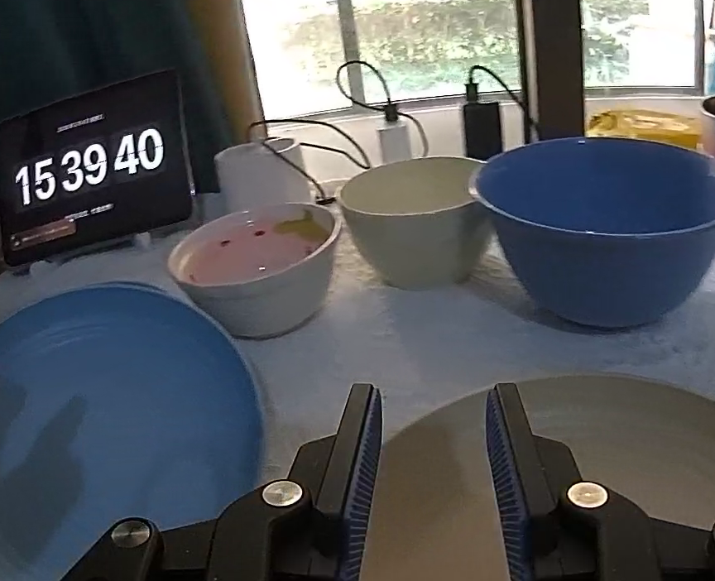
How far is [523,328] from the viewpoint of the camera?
0.29 metres

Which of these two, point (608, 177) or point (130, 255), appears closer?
point (608, 177)

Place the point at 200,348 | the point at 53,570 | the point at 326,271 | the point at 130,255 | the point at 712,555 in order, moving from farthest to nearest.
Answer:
the point at 130,255 → the point at 326,271 → the point at 200,348 → the point at 53,570 → the point at 712,555

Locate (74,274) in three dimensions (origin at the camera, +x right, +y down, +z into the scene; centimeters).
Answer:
(-29.8, -1.3, 47.3)

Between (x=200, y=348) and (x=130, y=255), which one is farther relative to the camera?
(x=130, y=255)

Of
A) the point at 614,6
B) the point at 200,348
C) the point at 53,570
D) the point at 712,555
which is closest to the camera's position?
the point at 712,555

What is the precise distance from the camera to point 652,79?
1.81 meters

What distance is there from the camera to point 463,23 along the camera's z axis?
1.77 meters

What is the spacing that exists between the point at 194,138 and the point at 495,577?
515 millimetres

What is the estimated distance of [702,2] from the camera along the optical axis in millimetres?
1560

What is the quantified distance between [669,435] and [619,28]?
2.13 metres

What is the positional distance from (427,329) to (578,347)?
9.3 cm

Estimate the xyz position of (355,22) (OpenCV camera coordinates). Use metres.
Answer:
(-0.036, -1.045, 1.808)

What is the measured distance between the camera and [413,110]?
6.415 feet

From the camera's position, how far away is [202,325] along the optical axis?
0.27 m

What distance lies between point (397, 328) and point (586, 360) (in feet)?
0.39

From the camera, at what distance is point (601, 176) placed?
323mm

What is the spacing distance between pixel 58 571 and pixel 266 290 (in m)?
0.19

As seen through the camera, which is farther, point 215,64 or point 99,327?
point 215,64

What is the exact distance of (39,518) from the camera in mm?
195

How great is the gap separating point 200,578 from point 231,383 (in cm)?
18.7

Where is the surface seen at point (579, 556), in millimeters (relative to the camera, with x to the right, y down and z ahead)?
(33, 42, 66)

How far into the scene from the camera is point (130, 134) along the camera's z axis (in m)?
0.50
